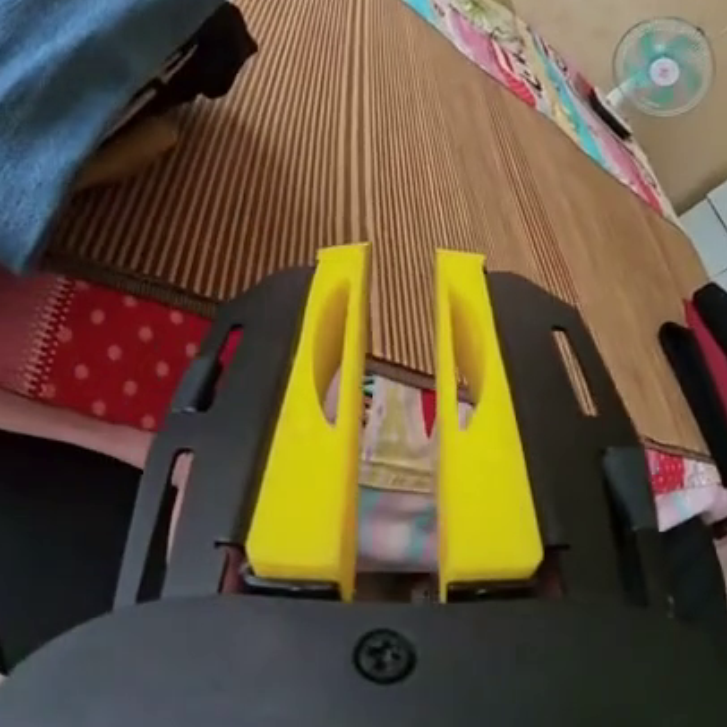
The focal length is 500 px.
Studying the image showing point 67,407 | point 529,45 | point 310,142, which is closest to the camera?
point 67,407

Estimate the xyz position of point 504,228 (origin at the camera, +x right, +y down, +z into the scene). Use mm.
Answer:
(207, -195, 703)

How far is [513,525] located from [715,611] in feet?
2.524

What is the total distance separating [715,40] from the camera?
1.538m

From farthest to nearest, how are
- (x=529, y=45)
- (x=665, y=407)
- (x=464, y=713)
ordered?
(x=529, y=45), (x=665, y=407), (x=464, y=713)

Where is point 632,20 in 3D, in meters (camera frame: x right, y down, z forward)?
(1.098, -1.357, 1.536)

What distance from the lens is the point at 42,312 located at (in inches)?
11.16

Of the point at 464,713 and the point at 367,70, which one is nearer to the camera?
the point at 464,713

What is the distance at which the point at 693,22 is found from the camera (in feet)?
4.889

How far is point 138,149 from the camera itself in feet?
1.027

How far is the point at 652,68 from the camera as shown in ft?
4.784

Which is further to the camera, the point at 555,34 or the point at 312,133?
the point at 555,34

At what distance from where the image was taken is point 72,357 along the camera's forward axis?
0.956 feet

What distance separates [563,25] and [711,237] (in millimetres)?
1431

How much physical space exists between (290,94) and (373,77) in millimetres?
209

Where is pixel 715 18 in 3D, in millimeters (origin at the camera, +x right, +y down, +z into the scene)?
(1497, -1398, 1455)

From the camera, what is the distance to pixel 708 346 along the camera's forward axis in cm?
90.4

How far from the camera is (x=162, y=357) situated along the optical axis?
32.4cm

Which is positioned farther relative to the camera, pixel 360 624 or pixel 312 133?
pixel 312 133

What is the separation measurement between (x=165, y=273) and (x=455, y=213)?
1.340ft

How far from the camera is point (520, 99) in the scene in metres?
1.086

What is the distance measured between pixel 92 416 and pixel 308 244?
0.772 feet

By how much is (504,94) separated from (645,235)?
0.571m
